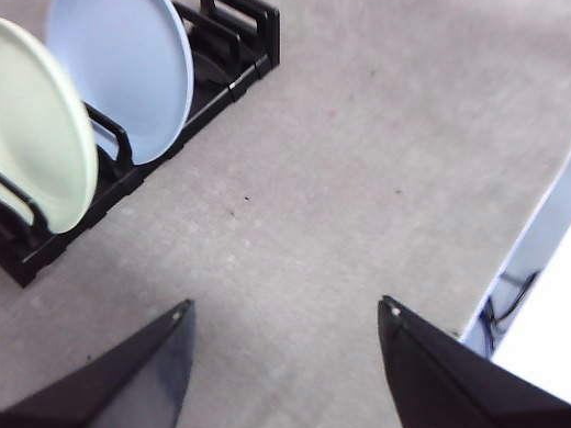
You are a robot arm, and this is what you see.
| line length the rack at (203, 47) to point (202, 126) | 4.7 inches |
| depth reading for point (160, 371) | 4.1 inches |
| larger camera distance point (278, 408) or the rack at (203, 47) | the rack at (203, 47) |
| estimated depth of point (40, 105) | 17.4 inches |
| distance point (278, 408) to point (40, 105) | 13.2 inches |
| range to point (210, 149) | 22.6 inches |
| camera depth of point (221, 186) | 21.5 inches |
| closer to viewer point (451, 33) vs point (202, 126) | point (202, 126) |
